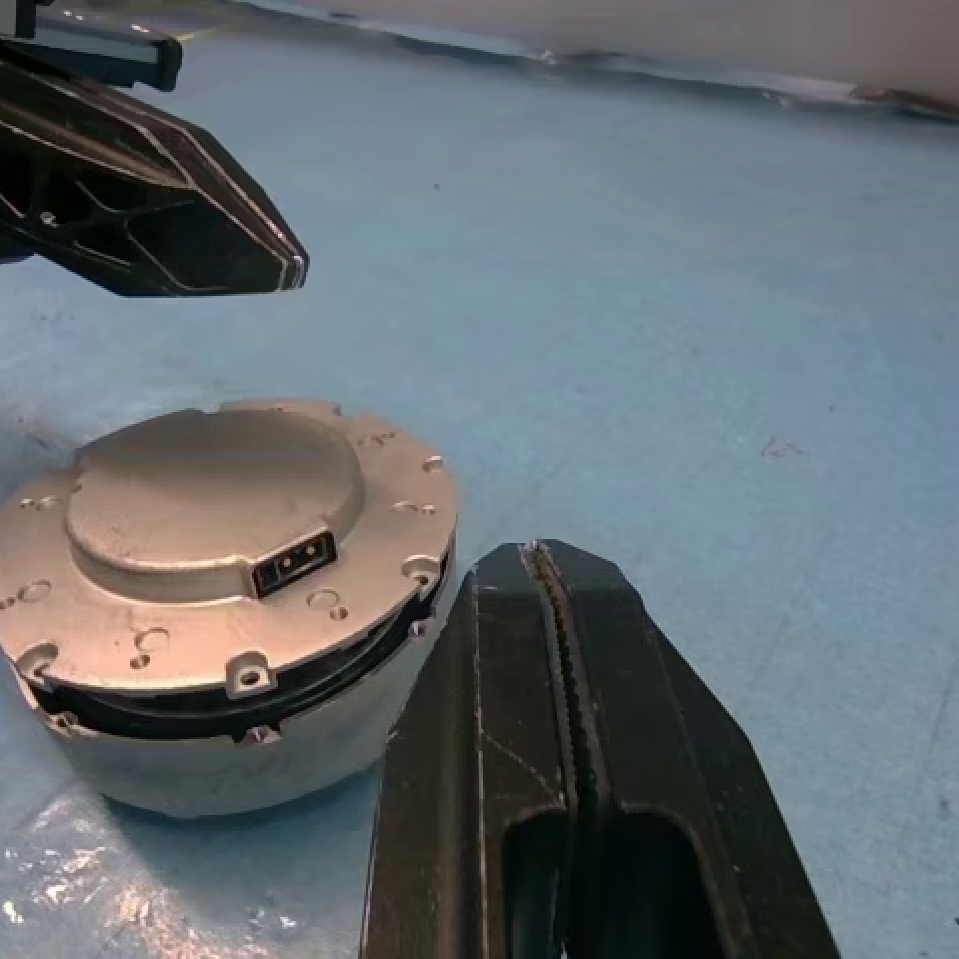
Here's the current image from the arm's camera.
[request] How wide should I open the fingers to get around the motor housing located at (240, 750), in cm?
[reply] About 8.0 cm.
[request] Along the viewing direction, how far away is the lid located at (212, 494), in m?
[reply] About 0.144 m.
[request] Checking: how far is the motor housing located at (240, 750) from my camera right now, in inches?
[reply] About 4.9 in.
